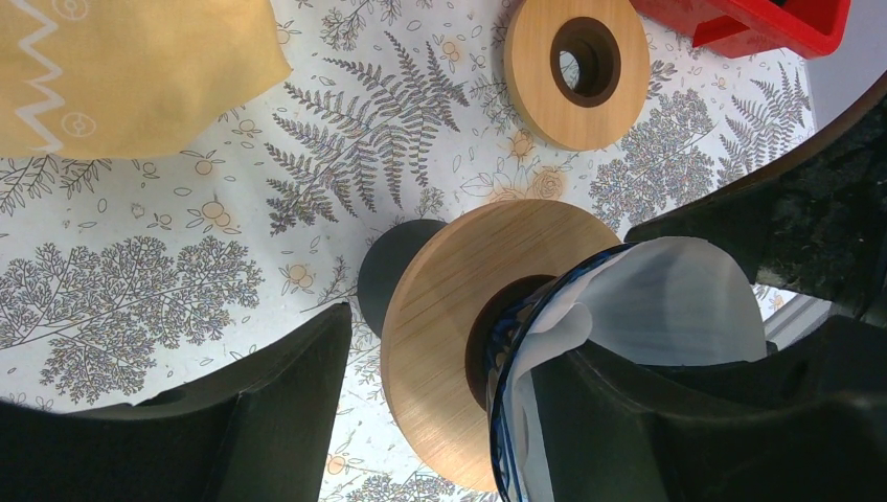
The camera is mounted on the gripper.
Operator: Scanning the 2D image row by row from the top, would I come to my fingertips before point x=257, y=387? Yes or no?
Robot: Yes.
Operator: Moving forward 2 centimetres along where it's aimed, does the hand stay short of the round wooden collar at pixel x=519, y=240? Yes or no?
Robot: yes
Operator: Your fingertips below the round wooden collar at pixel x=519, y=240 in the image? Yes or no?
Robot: Yes.
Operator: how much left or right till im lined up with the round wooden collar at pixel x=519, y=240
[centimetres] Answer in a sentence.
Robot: The off-center distance of the round wooden collar at pixel x=519, y=240 from the gripper centerline is 3.0 centimetres right.
